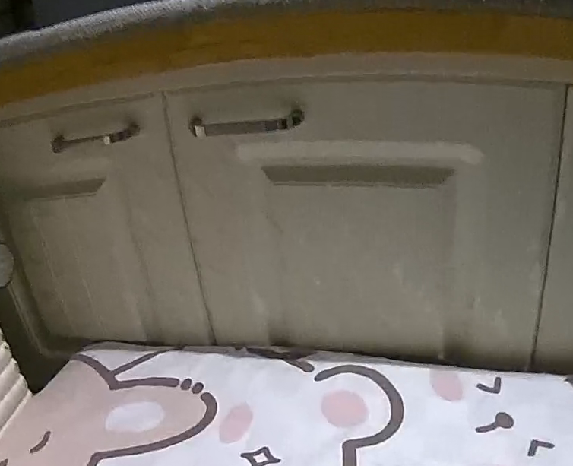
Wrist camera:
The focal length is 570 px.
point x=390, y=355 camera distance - 23 in
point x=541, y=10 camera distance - 14 in
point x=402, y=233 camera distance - 20 in
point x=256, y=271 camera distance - 23 in
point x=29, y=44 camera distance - 19 in
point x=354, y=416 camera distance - 20 in
